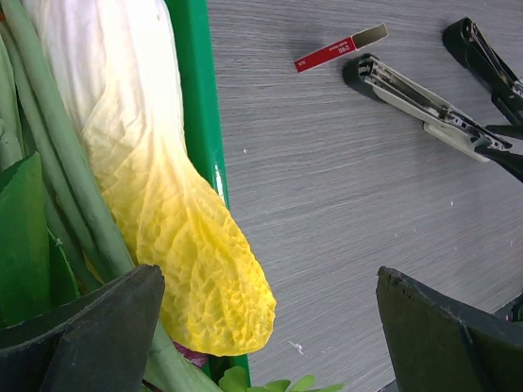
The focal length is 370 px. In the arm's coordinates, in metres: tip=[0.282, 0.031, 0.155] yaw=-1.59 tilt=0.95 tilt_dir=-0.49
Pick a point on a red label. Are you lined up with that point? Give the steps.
Red label: pixel (345, 46)
Spot straight below the gripper: (224, 260)
Gap right in the image ≈ 0.117 m
Gap up in the image ≈ 0.143 m
Image right, in the arm's axes = (cos(yaw), sin(yaw)) = (cos(-1.59), sin(-1.59)) = (-0.019, -1.000)
Image up, in the arm's axes = (-sin(yaw), cos(yaw)) = (1.000, -0.019)
Move = gap right · image right + gap up · image up = 0.117 · (-0.019, -1.000) + 0.143 · (1.000, -0.019) = (0.141, -0.120) m
Target = tip + move = (0.282, 0.031) + (0.141, -0.120) = (0.423, -0.089) m
Length of the move = √(0.141² + (-0.120)²) = 0.185 m
Lined up (within 0.02 m)? 0.185 ≥ 0.02, so no
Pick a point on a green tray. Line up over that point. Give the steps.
Green tray: pixel (188, 13)
Spot straight below the gripper: (224, 260)
Gap right in the image ≈ -0.004 m
Gap up in the image ≈ 0.134 m
Image right, in the arm's axes = (cos(yaw), sin(yaw)) = (cos(-1.59), sin(-1.59)) = (-0.019, -1.000)
Image up, in the arm's axes = (-sin(yaw), cos(yaw)) = (1.000, -0.019)
Move = gap right · image right + gap up · image up = -0.004 · (-0.019, -1.000) + 0.134 · (1.000, -0.019) = (0.134, 0.001) m
Target = tip + move = (0.282, 0.031) + (0.134, 0.001) = (0.416, 0.032) m
Length of the move = √(0.134² + 0.001²) = 0.134 m
Lined up before the move (within 0.02 m)? 0.134 ≥ 0.02, so no
